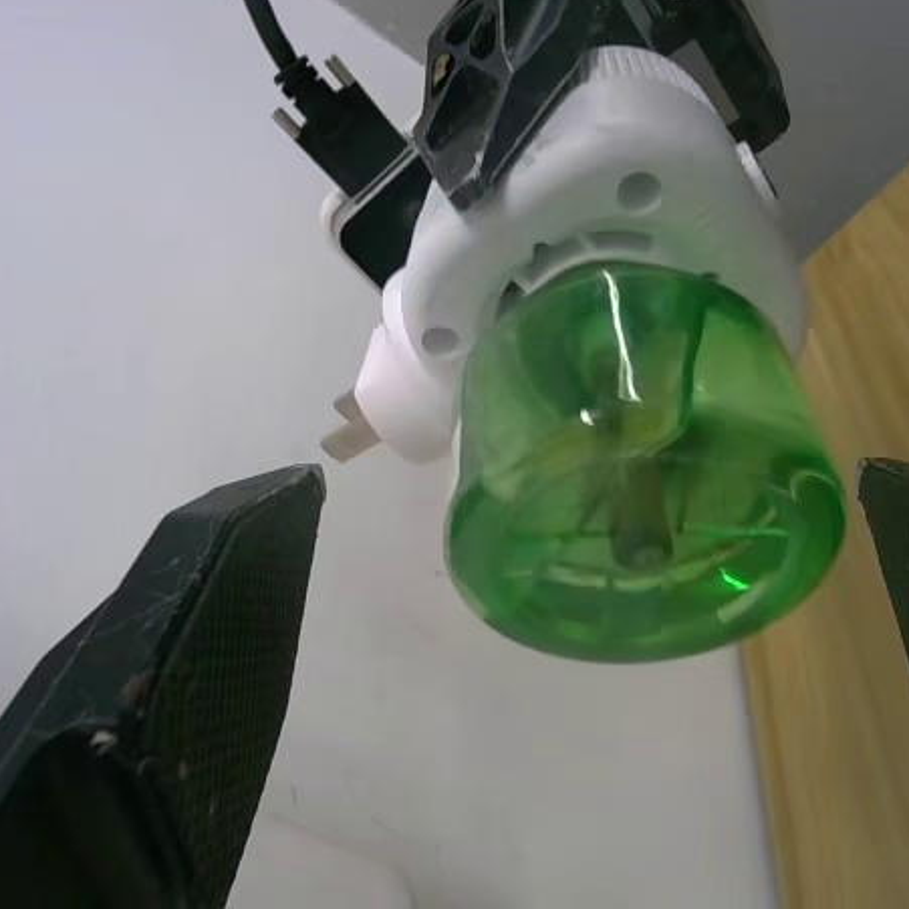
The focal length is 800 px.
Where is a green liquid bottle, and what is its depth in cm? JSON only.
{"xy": [650, 500], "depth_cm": 9.6}
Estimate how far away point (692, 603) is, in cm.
10.3
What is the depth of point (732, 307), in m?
0.10
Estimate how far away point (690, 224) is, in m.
0.11
